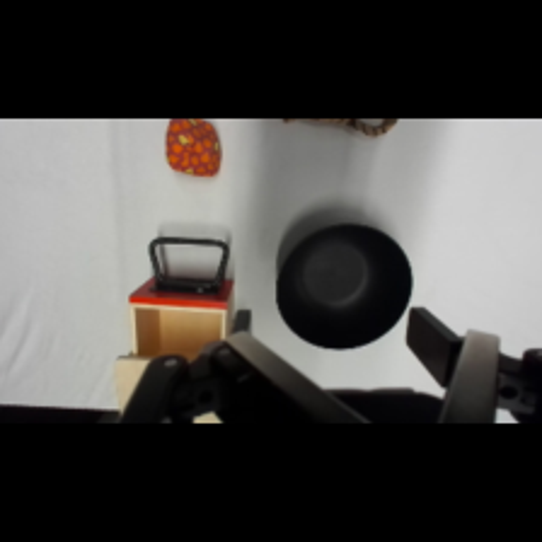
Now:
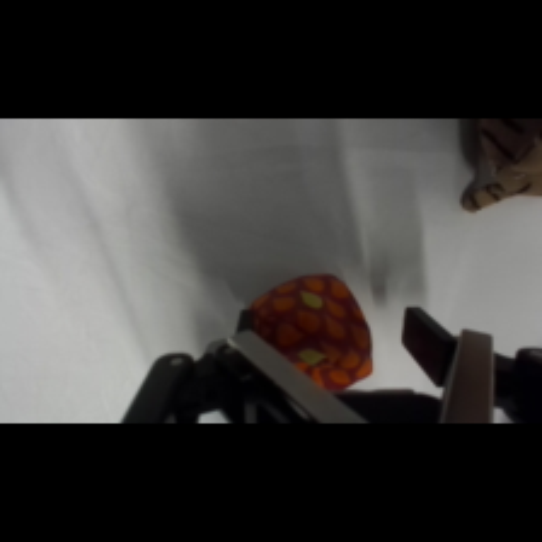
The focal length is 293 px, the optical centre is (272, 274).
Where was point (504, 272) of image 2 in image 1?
[295, 159]
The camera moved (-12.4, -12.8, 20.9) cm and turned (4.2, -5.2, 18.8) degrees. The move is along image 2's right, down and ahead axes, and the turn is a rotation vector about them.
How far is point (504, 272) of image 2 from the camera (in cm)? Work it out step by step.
Same point in image 1: (295, 159)
Lens distortion: small
With the camera's turn undone = (295, 159) rotated by (-4.2, 5.2, -18.8) degrees = (286, 177)
Shift in x = 286 - 504 = -218 px
Pixels from centre = 286 - 272 = 14 px
Depth = (focal length * move right - pixels from centre * move ahead) / shift = (293 * (-12.4) - 14 * 20.9) / (-218) = (-3633.2 - 292.6) / (-218) = -3925.8 / (-218) = 18.0 cm
